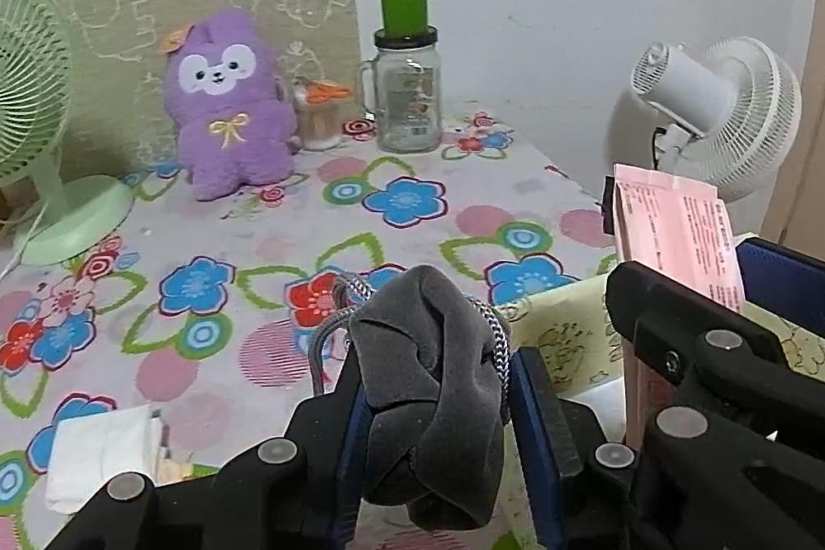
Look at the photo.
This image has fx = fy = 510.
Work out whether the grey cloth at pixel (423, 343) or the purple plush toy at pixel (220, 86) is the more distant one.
the purple plush toy
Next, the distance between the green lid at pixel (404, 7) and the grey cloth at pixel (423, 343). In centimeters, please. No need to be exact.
49 cm
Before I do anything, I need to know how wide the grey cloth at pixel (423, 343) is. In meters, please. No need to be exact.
0.03 m
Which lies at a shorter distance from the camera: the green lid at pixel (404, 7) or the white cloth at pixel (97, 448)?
the white cloth
